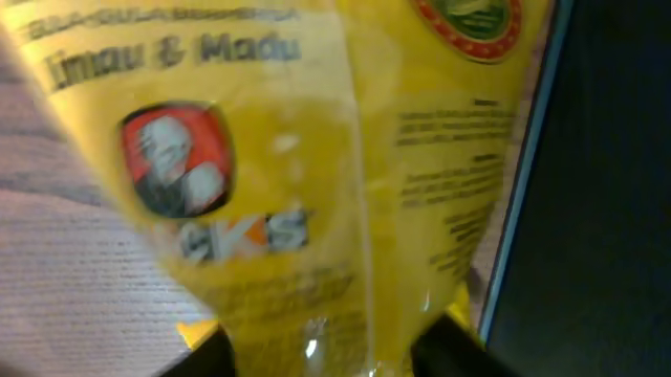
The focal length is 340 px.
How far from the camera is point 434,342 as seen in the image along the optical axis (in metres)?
0.065

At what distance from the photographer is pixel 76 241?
0.108 metres

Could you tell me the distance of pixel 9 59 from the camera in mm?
86

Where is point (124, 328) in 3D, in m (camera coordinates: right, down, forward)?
(-0.079, 0.051, 0.124)

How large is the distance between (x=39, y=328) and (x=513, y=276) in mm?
170

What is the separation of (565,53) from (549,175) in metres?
0.035

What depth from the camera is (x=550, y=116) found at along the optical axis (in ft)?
0.327

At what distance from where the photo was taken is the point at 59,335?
0.405 ft

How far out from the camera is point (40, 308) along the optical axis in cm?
11.8

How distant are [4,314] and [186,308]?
6.1 centimetres

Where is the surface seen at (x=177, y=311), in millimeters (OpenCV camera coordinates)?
(-59, 45, 123)

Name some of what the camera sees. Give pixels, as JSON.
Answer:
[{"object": "yellow packet", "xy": [314, 189]}]

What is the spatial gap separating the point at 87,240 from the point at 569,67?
0.154 meters

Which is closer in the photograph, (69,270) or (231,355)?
(231,355)

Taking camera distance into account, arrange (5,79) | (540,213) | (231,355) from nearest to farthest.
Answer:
(231,355) → (5,79) → (540,213)

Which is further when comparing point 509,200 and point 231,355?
point 509,200

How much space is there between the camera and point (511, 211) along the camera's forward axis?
114mm

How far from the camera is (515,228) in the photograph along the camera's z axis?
0.117m
